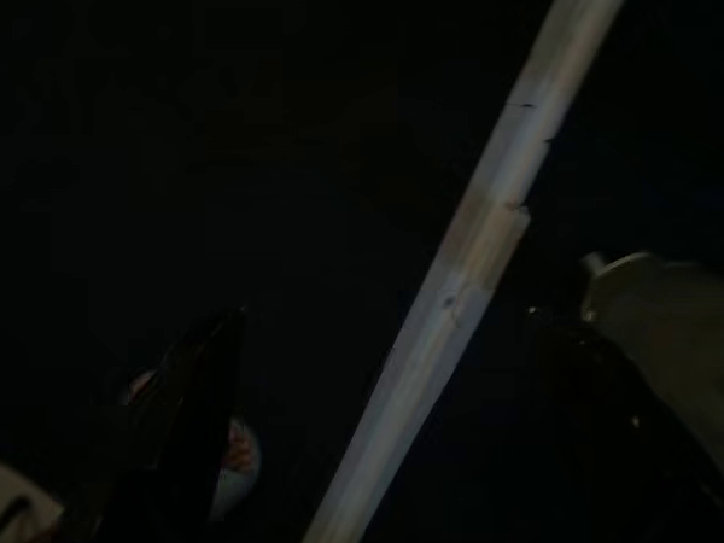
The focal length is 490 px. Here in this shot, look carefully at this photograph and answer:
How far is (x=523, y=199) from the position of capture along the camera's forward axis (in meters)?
0.567

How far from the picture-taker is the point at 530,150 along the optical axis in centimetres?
56.0

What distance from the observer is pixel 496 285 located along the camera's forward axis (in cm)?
58.5

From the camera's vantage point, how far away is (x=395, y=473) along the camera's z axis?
2.095 ft

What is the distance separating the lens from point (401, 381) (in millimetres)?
625

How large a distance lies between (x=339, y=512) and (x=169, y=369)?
25.83 inches

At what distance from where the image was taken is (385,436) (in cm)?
63.7

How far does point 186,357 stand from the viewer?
0.268 ft

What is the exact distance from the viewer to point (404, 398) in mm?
625

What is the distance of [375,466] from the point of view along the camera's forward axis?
2.119 ft

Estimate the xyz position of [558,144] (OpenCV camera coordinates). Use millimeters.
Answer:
(224, -146, 557)

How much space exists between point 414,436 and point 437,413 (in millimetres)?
42

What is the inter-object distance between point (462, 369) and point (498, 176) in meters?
0.238

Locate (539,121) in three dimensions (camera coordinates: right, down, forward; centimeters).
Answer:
(20.2, -17.1, 55.5)

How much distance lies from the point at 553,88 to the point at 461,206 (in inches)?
6.52

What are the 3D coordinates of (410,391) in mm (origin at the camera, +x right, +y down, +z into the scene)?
(62, 152, 624)
